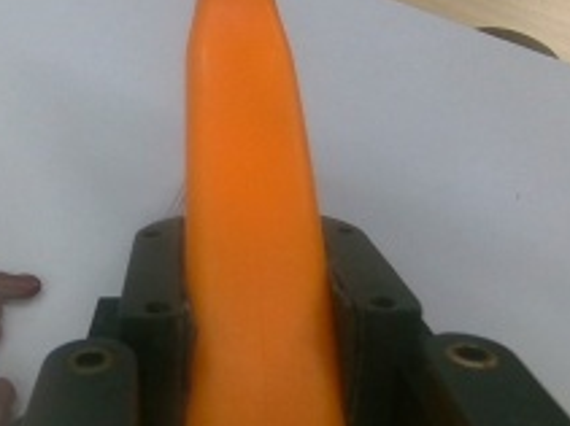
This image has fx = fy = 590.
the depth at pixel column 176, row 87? 21.9 cm or so.
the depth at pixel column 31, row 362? 14.6 cm or so.
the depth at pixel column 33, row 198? 17.8 cm or so.
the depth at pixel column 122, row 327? 7.2 cm or so.
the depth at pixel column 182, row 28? 24.1 cm or so.
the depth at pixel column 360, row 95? 23.1 cm or so.
